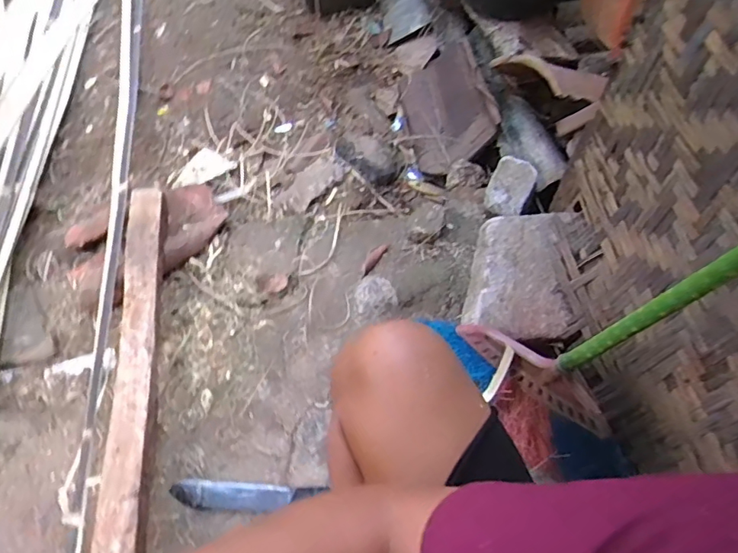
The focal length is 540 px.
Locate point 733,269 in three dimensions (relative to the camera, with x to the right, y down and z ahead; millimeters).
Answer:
(295, -6, 437)

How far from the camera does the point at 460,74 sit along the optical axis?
1.074 m

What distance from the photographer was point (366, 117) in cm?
119.7

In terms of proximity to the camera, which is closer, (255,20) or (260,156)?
(260,156)

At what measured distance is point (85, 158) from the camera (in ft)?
3.929

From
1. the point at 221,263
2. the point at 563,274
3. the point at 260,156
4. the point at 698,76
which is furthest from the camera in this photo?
the point at 260,156

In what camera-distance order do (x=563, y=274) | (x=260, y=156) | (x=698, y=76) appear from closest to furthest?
(x=698, y=76) → (x=563, y=274) → (x=260, y=156)

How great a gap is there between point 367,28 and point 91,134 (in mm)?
694

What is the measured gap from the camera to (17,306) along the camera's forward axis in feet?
3.188

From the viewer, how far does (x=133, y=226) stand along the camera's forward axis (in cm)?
98.3

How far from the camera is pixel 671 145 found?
1.913 feet

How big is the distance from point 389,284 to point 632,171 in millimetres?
406

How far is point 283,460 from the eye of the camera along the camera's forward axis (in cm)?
79.5

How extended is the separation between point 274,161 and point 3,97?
0.649 metres

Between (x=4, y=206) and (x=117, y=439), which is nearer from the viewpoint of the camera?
(x=117, y=439)

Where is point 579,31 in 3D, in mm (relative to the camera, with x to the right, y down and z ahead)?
(412, -479, 1054)

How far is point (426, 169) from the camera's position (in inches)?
44.47

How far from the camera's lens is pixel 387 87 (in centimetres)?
125.3

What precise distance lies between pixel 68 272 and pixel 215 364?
38.3 cm

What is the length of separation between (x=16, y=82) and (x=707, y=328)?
1.450 metres

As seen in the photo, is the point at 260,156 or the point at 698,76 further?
the point at 260,156

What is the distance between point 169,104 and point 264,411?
0.781m

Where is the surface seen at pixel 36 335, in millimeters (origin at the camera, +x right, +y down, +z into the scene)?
(-581, 103, 942)
